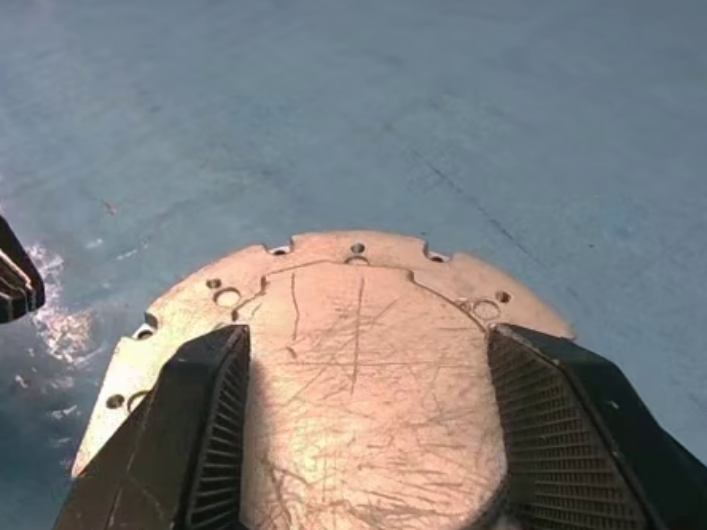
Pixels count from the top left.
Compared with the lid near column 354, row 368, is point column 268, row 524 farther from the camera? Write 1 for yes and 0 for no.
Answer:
0
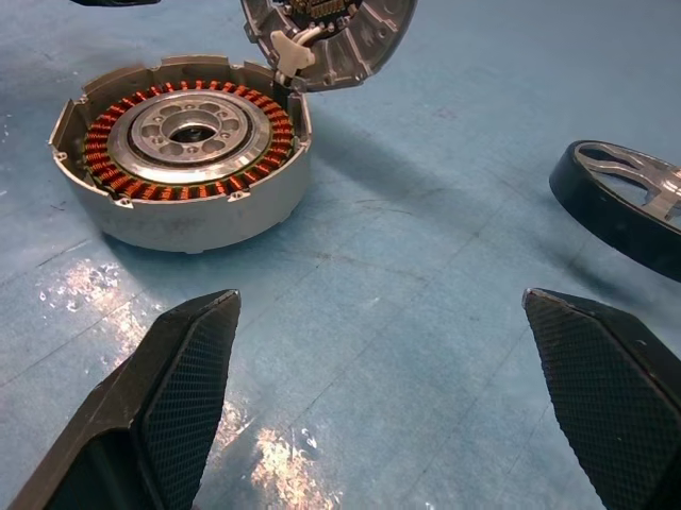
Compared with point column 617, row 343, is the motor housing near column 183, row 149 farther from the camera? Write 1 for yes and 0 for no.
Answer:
1
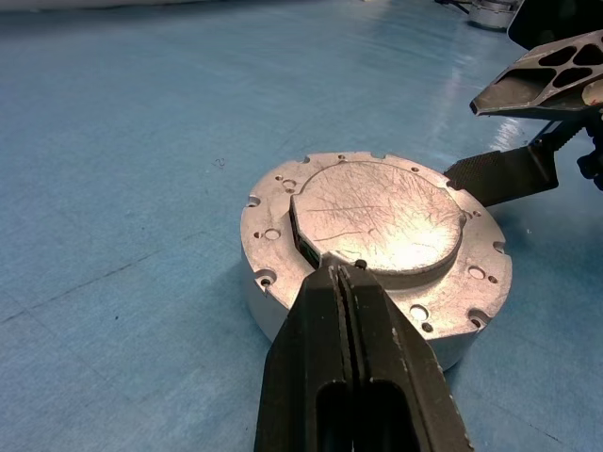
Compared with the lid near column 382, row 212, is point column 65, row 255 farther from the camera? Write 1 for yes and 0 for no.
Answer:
1
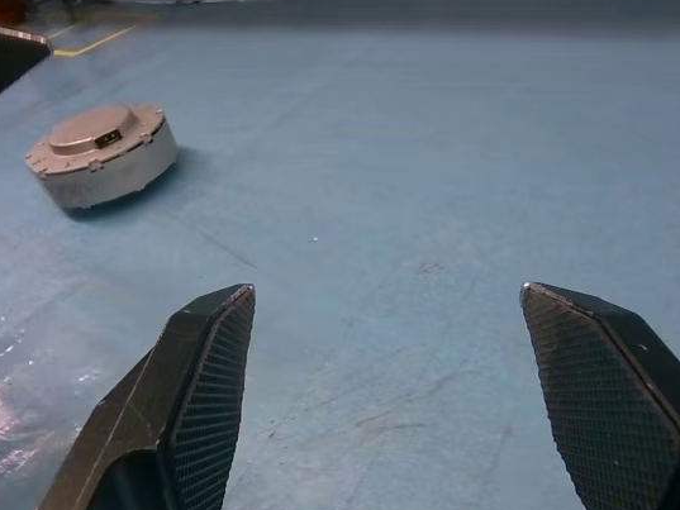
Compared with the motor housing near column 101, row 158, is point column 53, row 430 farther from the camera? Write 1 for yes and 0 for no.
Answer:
0
